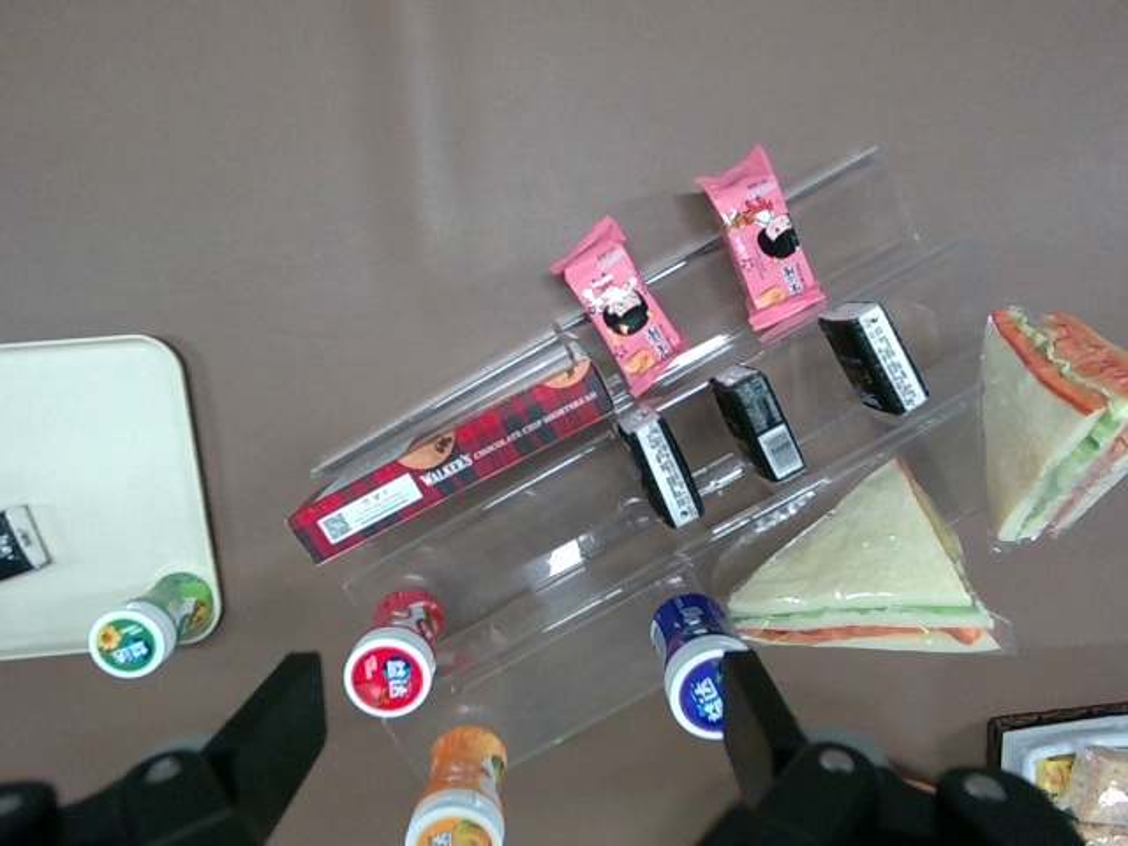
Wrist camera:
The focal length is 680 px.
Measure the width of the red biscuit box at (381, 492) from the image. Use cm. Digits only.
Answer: 4.1
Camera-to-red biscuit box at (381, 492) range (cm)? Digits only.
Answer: 46.9
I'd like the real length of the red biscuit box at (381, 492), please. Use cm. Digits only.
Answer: 23.9
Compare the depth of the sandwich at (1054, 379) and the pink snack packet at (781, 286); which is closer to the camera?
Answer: sandwich
